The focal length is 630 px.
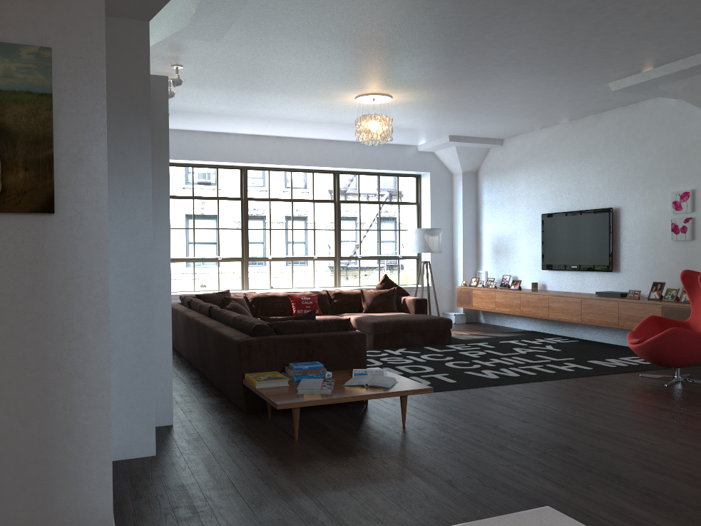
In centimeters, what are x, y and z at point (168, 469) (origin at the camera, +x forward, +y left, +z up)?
(348, 100, -114)

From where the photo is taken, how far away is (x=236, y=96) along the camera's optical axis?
7.24 metres

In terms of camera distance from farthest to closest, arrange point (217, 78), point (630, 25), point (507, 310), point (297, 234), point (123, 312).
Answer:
point (297, 234)
point (507, 310)
point (217, 78)
point (630, 25)
point (123, 312)

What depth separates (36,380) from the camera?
2311mm

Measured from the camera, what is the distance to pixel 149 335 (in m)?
3.70

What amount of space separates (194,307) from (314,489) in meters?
4.49

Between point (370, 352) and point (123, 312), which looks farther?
point (370, 352)

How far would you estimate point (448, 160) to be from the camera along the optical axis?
35.0 ft

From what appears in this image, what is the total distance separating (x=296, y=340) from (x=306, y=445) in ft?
3.52

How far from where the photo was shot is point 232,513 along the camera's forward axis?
2876 millimetres

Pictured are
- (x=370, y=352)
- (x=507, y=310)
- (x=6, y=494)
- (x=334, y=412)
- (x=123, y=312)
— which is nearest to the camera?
(x=6, y=494)

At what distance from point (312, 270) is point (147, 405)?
672 centimetres

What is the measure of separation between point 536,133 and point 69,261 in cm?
825

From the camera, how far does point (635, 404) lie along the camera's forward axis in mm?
4894

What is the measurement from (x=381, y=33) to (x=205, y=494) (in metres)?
3.83

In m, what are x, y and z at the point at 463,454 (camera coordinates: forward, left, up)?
(3.69, -0.66, -1.12)

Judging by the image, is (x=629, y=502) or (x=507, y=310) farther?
(x=507, y=310)

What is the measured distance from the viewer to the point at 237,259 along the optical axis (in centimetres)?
981

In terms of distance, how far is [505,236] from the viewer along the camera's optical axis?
33.2 feet

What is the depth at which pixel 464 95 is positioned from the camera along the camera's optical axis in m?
7.32

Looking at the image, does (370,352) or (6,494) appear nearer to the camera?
(6,494)

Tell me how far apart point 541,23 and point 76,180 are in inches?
158

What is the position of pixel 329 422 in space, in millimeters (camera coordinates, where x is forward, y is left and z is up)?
(4437, 150, -1118)
